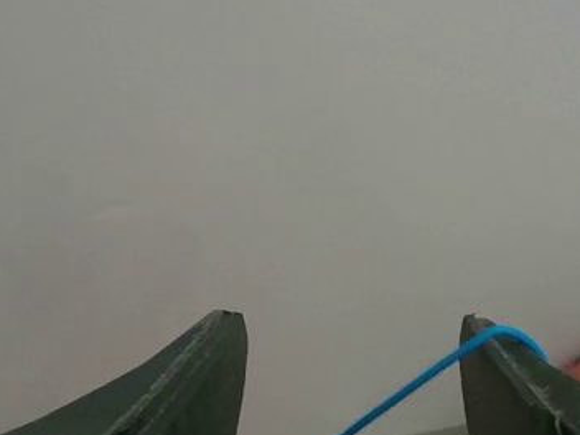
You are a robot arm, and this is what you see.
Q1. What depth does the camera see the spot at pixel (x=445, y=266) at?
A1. 0.380 m

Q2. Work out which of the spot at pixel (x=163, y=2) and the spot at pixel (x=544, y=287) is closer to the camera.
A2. the spot at pixel (x=163, y=2)

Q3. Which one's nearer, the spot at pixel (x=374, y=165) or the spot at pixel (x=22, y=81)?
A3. the spot at pixel (x=22, y=81)

